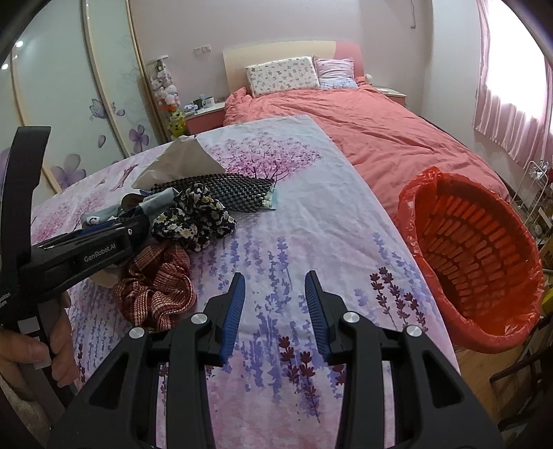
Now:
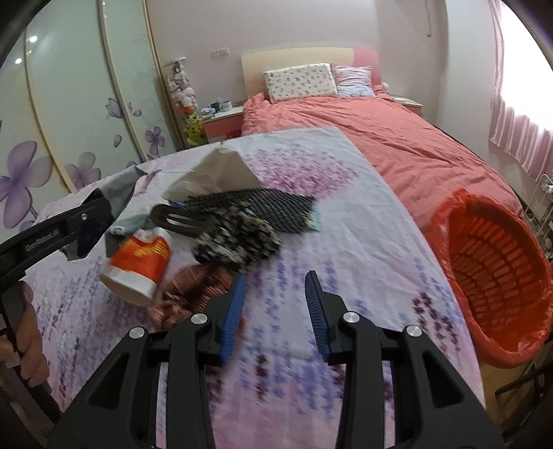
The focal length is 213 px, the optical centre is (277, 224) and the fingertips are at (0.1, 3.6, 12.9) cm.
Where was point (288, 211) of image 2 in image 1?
[245, 193]
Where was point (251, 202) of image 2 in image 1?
[210, 186]
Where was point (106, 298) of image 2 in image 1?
[84, 285]
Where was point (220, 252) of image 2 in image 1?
[174, 230]
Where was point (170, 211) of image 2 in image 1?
[140, 200]
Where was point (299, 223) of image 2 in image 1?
[255, 203]
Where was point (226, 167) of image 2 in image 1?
[187, 155]
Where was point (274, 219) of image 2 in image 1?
[231, 200]
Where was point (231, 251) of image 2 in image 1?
[184, 229]
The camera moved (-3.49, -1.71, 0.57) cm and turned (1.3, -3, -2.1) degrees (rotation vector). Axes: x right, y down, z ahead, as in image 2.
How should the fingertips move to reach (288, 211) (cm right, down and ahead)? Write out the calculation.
Same point in image 1: (245, 193)
Lens distortion: small
Corrected for the turn = (245, 193) rotated by (-1.3, 3, 2.1) degrees = (257, 197)
Shift in x = 257 − 288 = -31 px
Pixels from centre = 257 − 277 = -20 px
Depth = (focal length × move right − pixels from centre × move ahead) ÷ shift = (213 × (-3.49) − (-20) × 0.57) ÷ (-31) = (-743.37 − (-11.4)) ÷ (-31) = -731.97 ÷ (-31) = 23.6 cm
Right of the camera = (x − centre x) × depth ÷ focal length = (288 − 277) × 23.6 ÷ 213 = 1.2 cm
Down from the camera = (y − centre y) × depth ÷ focal length = (211 − 224) × 23.6 ÷ 213 = -1.4 cm
Offset = (right, down, depth) − fingertips = (1.2, -1.4, 23.6) − (0.1, 3.6, 12.9) = (1.1, -5.0, 10.7) cm
If I closed now, would that point be between the fingertips? no
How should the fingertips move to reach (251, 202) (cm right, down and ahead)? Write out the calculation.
Same point in image 1: (210, 186)
Lens distortion: too large to triangulate
Estimated depth ≈ 24.3 cm
Right of the camera = (x − centre x) × depth ÷ focal length = (251 − 277) × 24.3 ÷ 213 = -3.0 cm
Down from the camera = (y − centre y) × depth ÷ focal length = (202 − 224) × 24.3 ÷ 213 = -2.5 cm
Offset = (right, down, depth) − fingertips = (-3.0, -2.5, 24.3) − (0.1, 3.6, 12.9) = (-3.1, -6.1, 11.4) cm
If I closed now, would that point be between the fingertips? no
